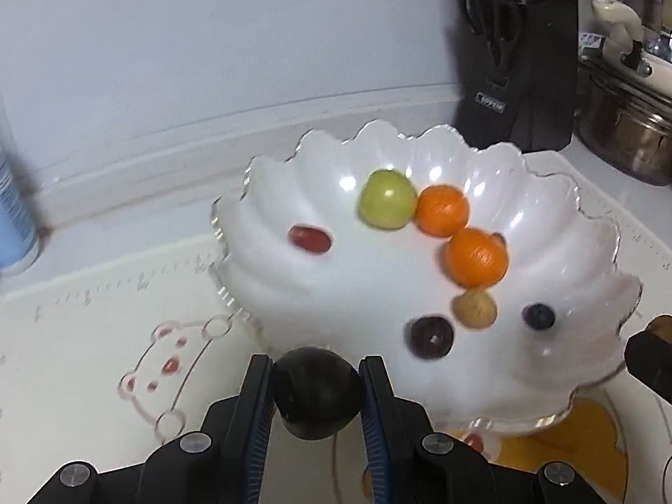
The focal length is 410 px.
Moving the white scalloped bowl at pixel (509, 377) which way, right or left, would make it less off-centre in the picture?
Left.
When resizing the outline of the green fruit at pixel (388, 195) to match the dark fruit at pixel (318, 392), would a scale factor above 1 be an error?
Yes.
Claim one: the dark fruit at pixel (318, 392) is longer than the green fruit at pixel (388, 195). Claim two: the dark fruit at pixel (318, 392) is shorter than the green fruit at pixel (388, 195). Which one can be rejected, claim one or claim two?
Claim one.
